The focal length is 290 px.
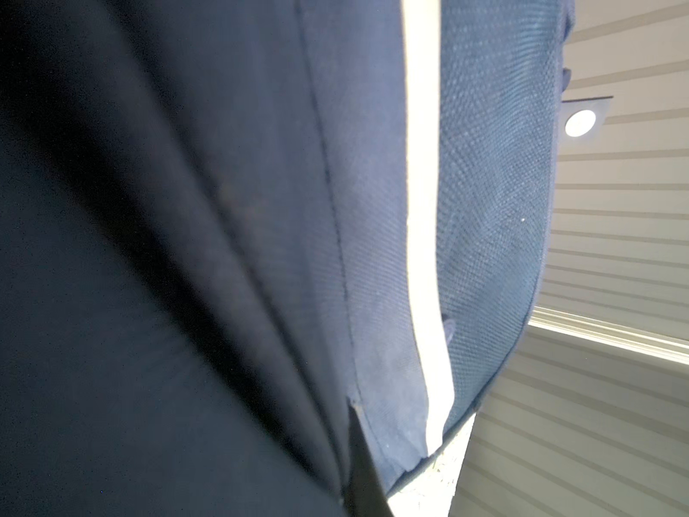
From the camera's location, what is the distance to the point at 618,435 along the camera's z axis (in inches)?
25.21

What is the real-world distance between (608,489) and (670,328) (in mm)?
336

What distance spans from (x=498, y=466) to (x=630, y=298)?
445 mm

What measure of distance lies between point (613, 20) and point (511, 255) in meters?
0.394

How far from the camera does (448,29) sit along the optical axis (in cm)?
6.5

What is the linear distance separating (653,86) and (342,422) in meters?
0.531

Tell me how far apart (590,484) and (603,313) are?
1.119 ft

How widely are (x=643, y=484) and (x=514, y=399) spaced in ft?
0.757

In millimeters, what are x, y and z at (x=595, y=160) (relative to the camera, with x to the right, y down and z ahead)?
(383, -141, 466)

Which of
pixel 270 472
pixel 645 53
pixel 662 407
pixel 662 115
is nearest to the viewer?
pixel 270 472

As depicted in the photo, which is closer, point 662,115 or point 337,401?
point 337,401

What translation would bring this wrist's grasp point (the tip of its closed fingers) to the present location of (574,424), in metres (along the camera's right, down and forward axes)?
(0.516, 0.294, 0.583)

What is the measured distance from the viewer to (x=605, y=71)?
38.3 centimetres

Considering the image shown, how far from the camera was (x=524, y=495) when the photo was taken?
0.646m

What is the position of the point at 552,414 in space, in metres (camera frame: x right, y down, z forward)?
(0.481, 0.337, 0.702)

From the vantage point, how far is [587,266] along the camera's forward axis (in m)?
0.631

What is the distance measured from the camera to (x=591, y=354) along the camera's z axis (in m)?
0.734

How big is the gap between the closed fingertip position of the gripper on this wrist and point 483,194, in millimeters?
90

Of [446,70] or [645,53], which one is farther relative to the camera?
[645,53]

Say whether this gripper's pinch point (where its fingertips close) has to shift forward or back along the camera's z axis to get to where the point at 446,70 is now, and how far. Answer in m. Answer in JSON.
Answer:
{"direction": "back", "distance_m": 0.026}

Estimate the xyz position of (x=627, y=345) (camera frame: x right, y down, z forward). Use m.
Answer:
(0.654, 0.189, 0.713)

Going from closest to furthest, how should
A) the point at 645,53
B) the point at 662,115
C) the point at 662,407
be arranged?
1. the point at 645,53
2. the point at 662,115
3. the point at 662,407

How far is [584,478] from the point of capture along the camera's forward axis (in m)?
0.625

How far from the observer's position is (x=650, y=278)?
0.580 m

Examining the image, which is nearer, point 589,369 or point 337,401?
point 337,401

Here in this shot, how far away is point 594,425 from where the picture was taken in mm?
662

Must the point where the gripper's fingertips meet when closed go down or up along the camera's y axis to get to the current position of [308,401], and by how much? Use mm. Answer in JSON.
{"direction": "up", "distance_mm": 17}
